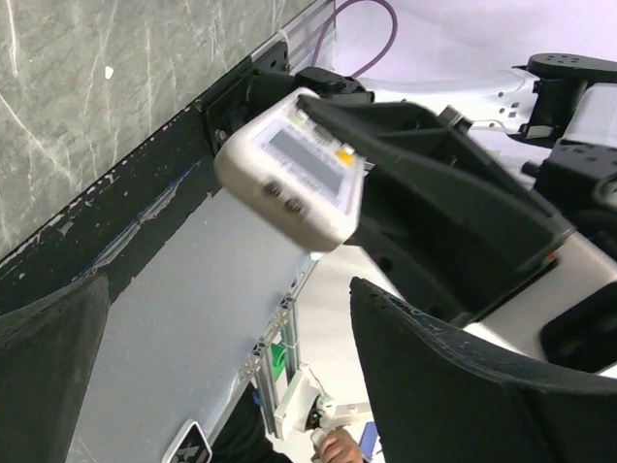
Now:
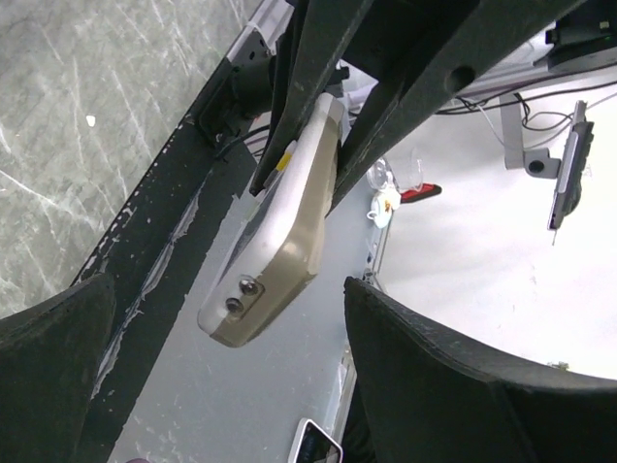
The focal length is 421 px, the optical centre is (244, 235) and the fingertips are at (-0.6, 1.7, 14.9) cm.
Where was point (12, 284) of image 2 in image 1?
out of view
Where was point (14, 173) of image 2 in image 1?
[12, 100]
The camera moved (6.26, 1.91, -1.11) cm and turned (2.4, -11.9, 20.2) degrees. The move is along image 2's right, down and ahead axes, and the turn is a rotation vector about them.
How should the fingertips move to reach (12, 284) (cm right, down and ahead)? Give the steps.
In image 1: out of view, so can't triangulate
Depth ≈ 31.8 cm
Right of the camera ≈ -17.7 cm
Down from the camera ≈ 3.8 cm
Offset = (right, down, depth) − fingertips = (-17.7, 3.8, 31.8) − (-0.6, 1.7, 14.9) = (-17.1, 2.1, 16.9) cm
Would closing now pinch that exact spot? no
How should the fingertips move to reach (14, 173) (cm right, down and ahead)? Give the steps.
In image 1: (12, 100)
Lens distortion: small
Corrected for the turn = (12, 100) rotated by (-2.4, 11.9, -20.2) degrees = (90, 195)
Parallax in x = 90 − 14 = 76 px
Pixels from centre = 90 − 244 = -154 px
Depth = (focal length × move right − pixels from centre × move ahead) / parallax = (421 × 6.26 − (-154) × (-1.11)) / 76 = (2635.46 − 170.94) / 76 = 2464.52 / 76 = 32.4 cm
Right of the camera ≈ -17.9 cm
Down from the camera ≈ -4.9 cm
Offset = (right, down, depth) − fingertips = (-17.9, -4.9, 32.4) − (-0.6, 1.7, 14.9) = (-17.3, -6.6, 17.5) cm
Would closing now pinch that exact spot? no
